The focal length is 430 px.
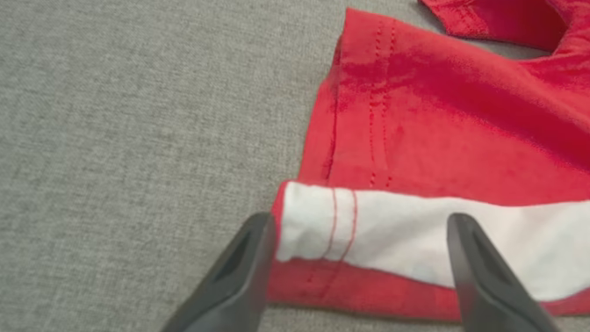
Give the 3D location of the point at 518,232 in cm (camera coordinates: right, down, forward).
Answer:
(6.6, 1.9, 11.9)

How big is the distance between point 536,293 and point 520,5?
0.156m

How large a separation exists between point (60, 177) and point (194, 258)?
44 mm

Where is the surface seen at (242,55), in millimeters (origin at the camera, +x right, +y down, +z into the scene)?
(-19, -42, 172)

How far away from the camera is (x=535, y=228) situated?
0.390 feet

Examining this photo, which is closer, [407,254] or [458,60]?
[407,254]

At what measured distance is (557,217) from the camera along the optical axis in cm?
12.0

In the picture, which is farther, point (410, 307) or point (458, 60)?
point (458, 60)

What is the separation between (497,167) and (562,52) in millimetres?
69

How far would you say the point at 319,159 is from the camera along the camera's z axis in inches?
5.58

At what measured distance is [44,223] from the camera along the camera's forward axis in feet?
0.381

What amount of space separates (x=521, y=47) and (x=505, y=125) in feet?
0.306

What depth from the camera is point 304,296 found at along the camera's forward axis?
0.357 feet

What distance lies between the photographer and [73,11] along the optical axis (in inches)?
6.69

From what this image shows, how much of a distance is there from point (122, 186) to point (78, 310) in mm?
36

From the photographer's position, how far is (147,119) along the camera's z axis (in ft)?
0.469

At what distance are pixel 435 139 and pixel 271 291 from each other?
0.080 meters

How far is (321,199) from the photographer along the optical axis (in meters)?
0.101

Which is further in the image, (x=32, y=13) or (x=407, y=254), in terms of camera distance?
(x=32, y=13)

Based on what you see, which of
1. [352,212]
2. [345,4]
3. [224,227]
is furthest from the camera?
[345,4]

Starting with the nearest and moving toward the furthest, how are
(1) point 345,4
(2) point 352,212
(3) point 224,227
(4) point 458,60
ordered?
(2) point 352,212 → (3) point 224,227 → (4) point 458,60 → (1) point 345,4

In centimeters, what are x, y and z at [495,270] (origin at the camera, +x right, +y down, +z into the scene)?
(4.0, 2.1, 8.0)

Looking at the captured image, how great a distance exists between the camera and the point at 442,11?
217 millimetres
